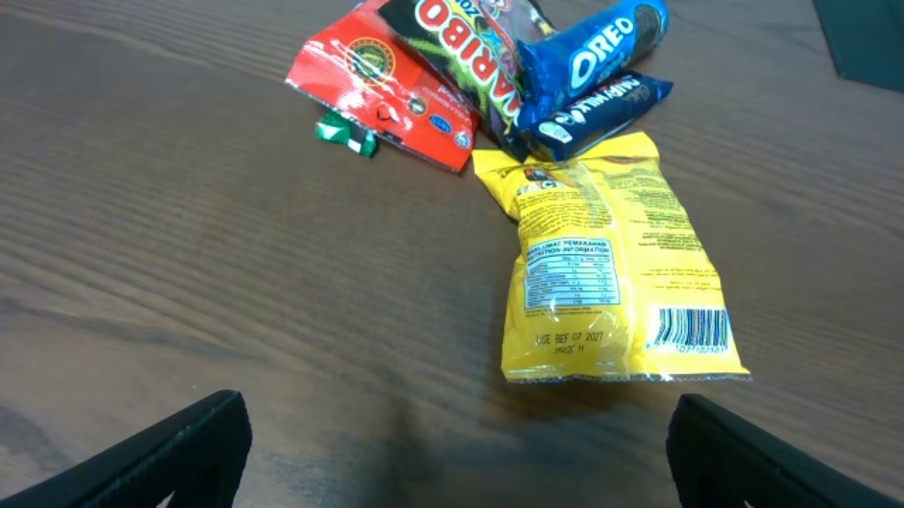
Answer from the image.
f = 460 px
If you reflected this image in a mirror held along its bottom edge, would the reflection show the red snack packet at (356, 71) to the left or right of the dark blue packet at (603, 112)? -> Left.
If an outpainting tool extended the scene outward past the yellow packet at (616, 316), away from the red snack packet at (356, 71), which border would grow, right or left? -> Right.
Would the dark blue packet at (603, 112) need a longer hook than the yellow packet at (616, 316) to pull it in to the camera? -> Yes.
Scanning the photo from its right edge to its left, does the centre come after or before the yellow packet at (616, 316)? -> After.
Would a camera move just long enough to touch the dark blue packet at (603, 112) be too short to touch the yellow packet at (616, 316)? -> No.
